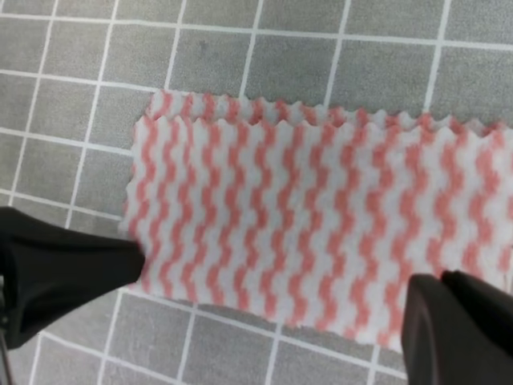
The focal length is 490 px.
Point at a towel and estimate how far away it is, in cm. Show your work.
Location: (320, 217)
Edge pixels: (309, 326), (329, 110)
Apparent size = sqrt((329 - 309)^2 + (326 - 110)^2) = 217 px
Actual size ≈ 10.9 cm
Depth = focal length * actual size / apparent size = 490 * 10.9 / 217 = 24.6 cm
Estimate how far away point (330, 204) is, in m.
0.243
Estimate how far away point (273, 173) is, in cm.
25.5
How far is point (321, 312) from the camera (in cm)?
23.9
